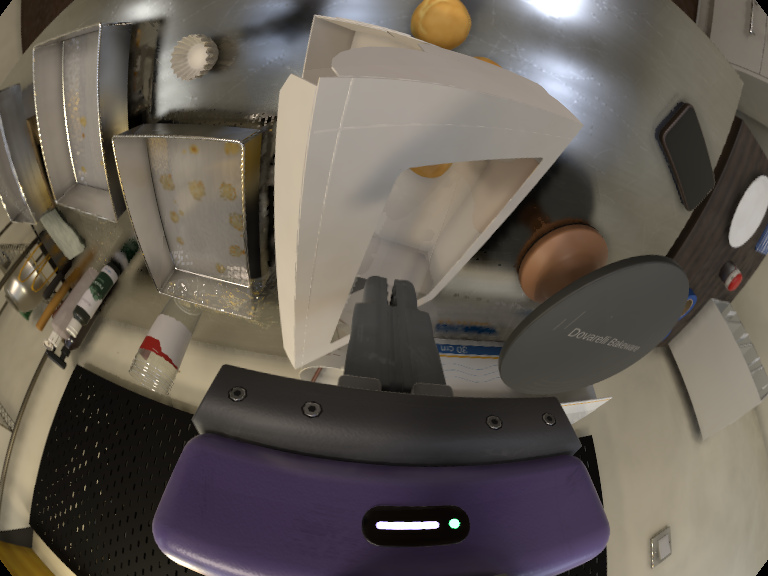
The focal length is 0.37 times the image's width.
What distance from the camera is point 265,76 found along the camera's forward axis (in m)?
0.193

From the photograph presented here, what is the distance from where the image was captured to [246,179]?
9.12 inches

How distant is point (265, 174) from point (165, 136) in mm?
117

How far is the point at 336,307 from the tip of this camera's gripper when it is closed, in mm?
30

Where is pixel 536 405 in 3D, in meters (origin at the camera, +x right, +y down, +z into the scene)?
(0.042, 0.033, 0.066)

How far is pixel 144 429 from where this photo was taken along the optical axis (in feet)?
1.193

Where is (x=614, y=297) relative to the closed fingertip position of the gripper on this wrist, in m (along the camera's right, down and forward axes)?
(0.196, 0.001, 0.034)

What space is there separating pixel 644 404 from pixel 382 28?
3.044ft

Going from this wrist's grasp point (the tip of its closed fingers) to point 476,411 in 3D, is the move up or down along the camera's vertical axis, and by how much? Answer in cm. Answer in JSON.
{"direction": "down", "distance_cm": 2.4}

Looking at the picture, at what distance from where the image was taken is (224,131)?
0.211 metres

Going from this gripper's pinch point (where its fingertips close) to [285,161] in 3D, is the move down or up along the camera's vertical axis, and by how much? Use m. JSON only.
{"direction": "up", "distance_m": 0.042}

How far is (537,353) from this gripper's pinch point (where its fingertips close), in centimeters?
19.0

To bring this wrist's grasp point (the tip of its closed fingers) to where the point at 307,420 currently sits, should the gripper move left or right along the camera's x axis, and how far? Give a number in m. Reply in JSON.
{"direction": "left", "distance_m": 0.018}

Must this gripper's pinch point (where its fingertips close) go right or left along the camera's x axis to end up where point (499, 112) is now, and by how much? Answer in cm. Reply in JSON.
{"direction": "right", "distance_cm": 3.9}

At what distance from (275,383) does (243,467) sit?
0.023 metres

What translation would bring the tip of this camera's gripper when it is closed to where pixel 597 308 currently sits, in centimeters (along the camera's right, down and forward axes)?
(18.5, 1.1, 4.5)

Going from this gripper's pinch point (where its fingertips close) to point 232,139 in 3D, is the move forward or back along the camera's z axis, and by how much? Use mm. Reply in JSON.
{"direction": "forward", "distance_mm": 38}

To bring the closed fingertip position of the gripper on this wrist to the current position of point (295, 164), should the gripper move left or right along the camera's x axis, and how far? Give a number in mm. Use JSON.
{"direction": "left", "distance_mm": 24}

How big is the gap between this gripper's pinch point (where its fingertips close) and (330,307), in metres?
0.031

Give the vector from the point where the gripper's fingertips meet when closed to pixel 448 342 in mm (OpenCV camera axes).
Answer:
(107, 84, 307)
